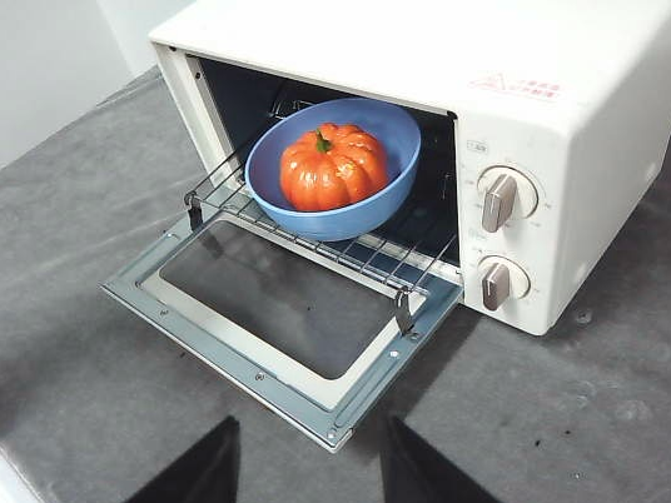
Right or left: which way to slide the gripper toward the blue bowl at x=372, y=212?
Hmm, right.
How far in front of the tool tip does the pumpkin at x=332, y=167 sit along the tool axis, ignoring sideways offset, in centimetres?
Still 30.8 centimetres.
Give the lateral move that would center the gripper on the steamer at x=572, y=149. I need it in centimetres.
13.2 centimetres right.
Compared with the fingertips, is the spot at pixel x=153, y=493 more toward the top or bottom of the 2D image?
The spot at pixel x=153, y=493 is nearer the bottom of the 2D image than the fingertips.
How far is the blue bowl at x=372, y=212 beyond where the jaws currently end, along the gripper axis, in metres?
0.282 metres in the pointing direction.
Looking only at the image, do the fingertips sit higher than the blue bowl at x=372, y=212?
No.
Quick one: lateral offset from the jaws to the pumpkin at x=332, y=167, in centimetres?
For the pumpkin at x=332, y=167: 1.8 centimetres right.
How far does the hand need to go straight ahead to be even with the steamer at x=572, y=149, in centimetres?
Close to 18.6 centimetres.
